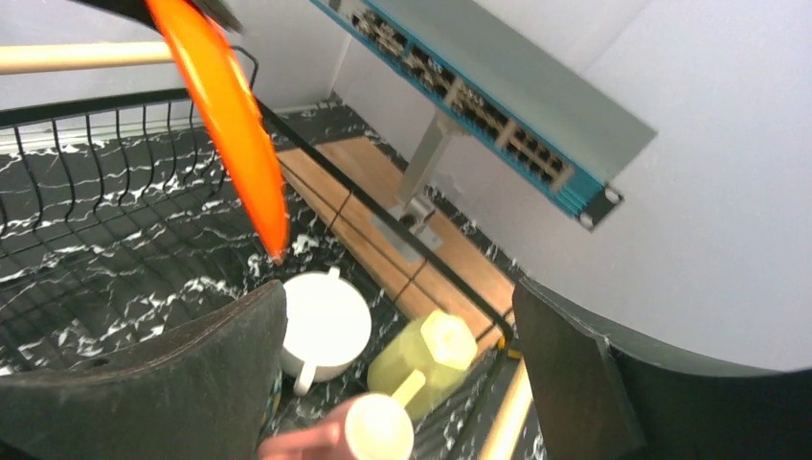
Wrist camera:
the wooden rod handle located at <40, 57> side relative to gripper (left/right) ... left
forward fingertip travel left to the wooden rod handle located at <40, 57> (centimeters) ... 22.2
